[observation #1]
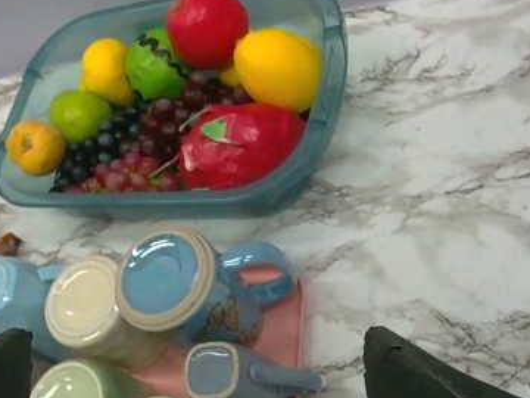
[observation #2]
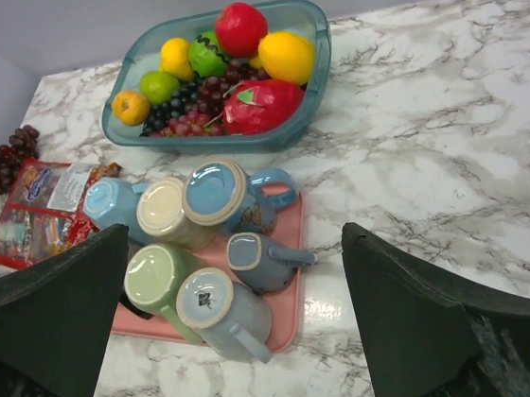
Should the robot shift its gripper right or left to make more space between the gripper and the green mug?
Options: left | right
right

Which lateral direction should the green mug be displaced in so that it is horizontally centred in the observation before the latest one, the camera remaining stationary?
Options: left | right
right

